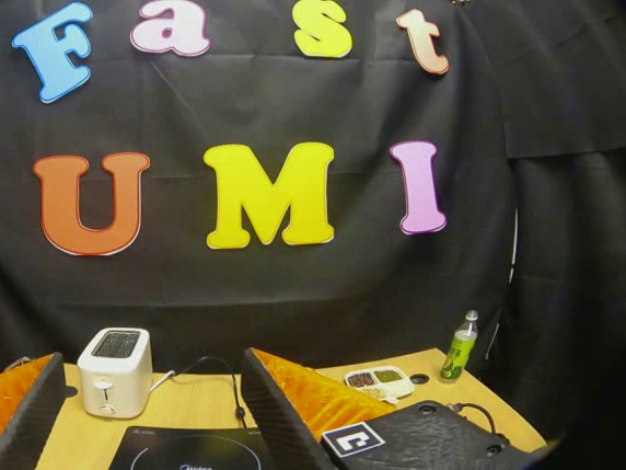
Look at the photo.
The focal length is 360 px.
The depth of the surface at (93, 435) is 46 centimetres.
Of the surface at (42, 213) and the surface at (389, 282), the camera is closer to the surface at (42, 213).
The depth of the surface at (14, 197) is 63 centimetres.
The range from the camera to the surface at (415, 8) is 96 centimetres.
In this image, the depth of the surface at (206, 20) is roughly 76 centimetres.
